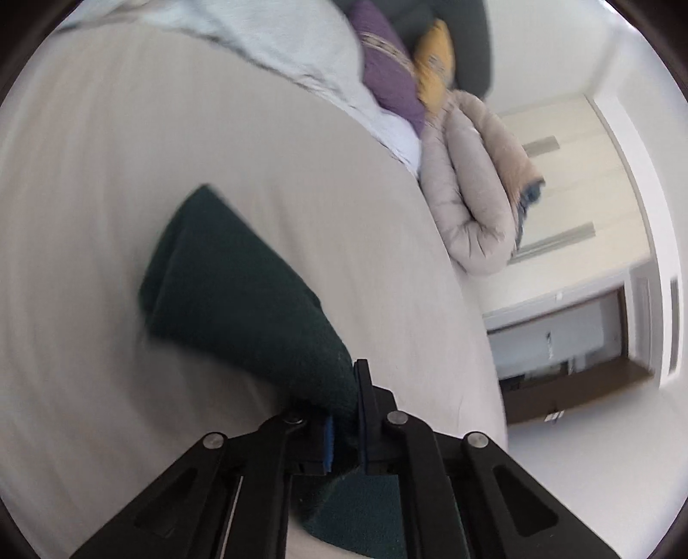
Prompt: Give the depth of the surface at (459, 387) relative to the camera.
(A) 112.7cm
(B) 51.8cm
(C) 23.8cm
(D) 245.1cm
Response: (B)

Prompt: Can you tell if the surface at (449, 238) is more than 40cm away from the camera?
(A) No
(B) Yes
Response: (B)

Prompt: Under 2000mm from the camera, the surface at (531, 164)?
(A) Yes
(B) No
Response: (A)

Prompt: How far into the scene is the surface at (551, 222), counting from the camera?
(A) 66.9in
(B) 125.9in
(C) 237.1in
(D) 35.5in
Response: (A)

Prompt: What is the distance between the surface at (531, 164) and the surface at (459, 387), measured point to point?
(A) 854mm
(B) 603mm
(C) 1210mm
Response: (A)

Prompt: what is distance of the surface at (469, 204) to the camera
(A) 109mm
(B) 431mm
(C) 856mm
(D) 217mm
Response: (C)

